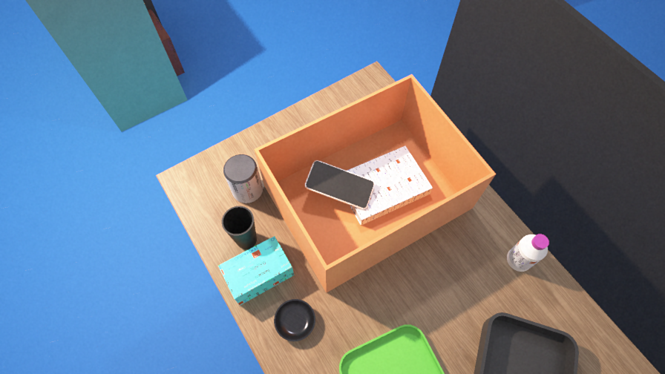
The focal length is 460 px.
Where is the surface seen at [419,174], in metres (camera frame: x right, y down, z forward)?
(0.206, -0.031, 1.086)

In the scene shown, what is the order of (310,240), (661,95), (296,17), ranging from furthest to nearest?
(296,17), (661,95), (310,240)

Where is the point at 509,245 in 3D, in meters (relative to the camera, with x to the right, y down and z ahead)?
(0.403, 0.134, 1.045)

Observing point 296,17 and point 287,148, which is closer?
point 287,148

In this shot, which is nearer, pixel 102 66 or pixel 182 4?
pixel 102 66

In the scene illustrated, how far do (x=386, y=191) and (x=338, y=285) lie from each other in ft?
0.793

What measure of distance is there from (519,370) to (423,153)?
527 millimetres

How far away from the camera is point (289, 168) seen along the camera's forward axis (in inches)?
42.85

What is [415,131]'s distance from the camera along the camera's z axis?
1.151 meters

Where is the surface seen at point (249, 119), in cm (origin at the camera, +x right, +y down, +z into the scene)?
(-38.7, -31.5, 212.6)

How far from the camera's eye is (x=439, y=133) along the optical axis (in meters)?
1.051

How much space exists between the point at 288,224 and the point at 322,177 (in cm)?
13.1

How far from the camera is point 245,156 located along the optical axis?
3.345 ft

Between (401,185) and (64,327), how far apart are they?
1414 mm

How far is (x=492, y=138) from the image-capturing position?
1.506 metres

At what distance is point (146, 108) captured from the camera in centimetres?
206.2

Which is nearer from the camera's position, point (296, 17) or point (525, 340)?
point (525, 340)

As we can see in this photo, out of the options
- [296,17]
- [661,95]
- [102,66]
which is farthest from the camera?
[296,17]

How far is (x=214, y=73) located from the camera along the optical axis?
2.245 m

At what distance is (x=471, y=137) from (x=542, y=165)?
298 millimetres

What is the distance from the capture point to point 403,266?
1022mm

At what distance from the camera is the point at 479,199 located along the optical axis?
3.597 feet

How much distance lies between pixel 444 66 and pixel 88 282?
154.8 centimetres
